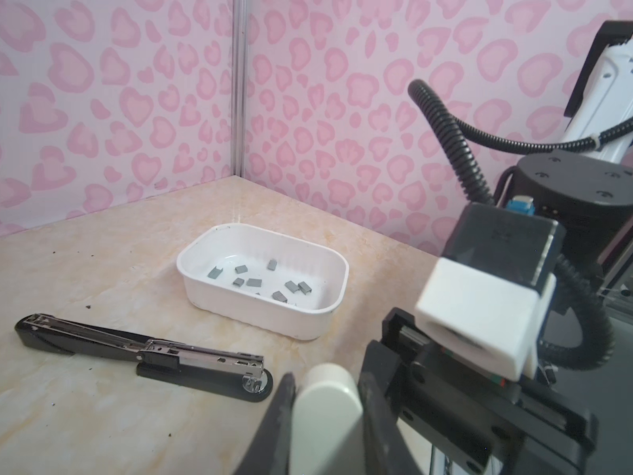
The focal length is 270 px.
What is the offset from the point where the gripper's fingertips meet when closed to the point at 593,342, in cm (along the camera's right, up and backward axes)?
(12.1, 0.7, -1.9)

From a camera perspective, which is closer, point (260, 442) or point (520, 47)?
point (260, 442)

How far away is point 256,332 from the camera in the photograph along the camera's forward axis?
1.251 ft

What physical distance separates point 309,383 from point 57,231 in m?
0.626

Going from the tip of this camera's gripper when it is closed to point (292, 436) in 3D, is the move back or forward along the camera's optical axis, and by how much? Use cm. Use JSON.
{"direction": "back", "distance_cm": 1.7}

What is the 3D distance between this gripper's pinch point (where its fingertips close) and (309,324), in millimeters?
267

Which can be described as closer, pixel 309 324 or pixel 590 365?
pixel 590 365

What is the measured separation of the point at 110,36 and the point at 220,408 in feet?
2.156

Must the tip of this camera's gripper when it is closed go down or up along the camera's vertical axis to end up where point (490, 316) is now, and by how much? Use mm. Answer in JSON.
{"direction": "up", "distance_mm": 29}

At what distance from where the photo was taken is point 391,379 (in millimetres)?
139

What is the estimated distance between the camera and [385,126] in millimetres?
683

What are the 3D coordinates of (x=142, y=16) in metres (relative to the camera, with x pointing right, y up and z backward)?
(-0.359, 0.429, -0.562)

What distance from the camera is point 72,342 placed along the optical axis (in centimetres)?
30.3

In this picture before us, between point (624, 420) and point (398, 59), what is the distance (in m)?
0.722

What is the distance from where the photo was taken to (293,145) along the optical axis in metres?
0.823

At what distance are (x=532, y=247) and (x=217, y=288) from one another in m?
0.342

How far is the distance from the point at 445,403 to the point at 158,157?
0.771 meters

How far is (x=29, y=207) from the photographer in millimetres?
507

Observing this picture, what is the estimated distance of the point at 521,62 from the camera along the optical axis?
1.701 feet

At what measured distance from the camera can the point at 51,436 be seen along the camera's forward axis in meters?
0.251

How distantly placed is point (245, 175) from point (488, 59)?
0.747 metres

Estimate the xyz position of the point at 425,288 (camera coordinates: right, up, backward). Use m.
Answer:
(0.037, -0.016, -0.088)

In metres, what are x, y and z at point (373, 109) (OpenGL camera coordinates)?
(0.149, 0.310, -0.683)

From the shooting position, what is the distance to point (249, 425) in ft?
0.924

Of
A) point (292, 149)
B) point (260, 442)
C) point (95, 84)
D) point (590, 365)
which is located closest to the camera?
point (260, 442)

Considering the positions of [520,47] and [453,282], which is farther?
[520,47]

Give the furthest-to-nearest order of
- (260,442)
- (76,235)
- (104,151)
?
1. (104,151)
2. (76,235)
3. (260,442)
